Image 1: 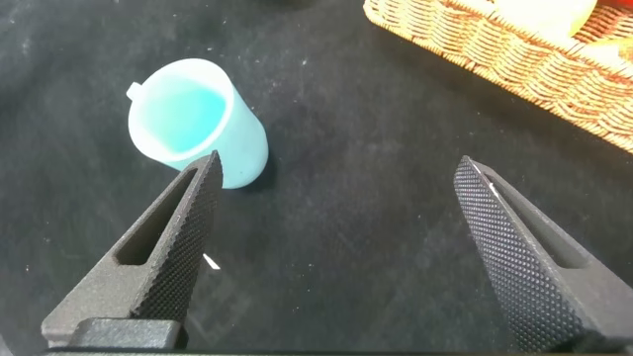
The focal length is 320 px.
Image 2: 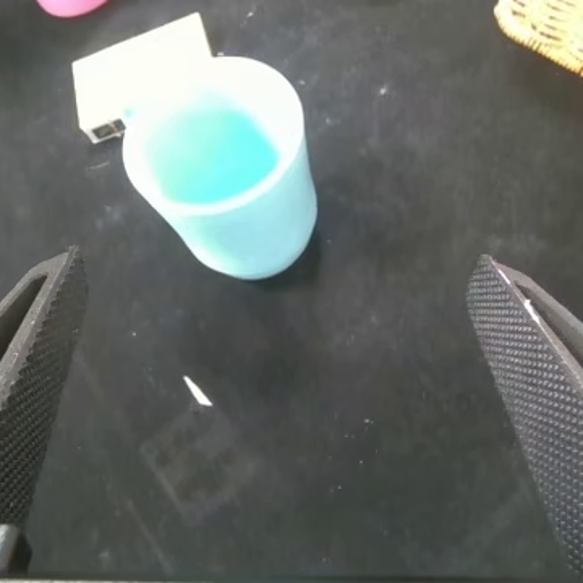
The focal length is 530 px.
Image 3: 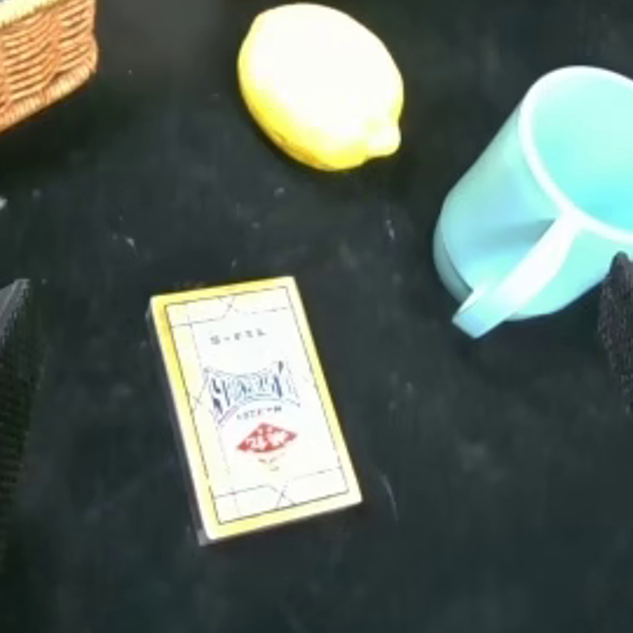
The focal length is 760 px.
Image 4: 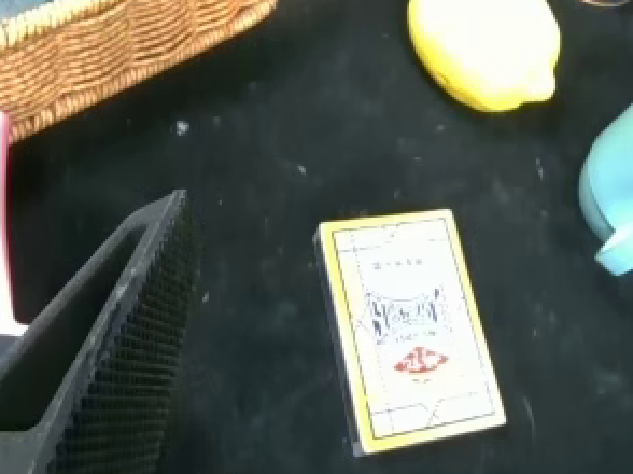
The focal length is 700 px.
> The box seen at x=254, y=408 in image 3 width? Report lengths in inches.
About 2.4 inches.
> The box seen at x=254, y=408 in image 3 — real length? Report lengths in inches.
About 3.8 inches.
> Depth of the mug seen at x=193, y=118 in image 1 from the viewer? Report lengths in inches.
About 10.3 inches.
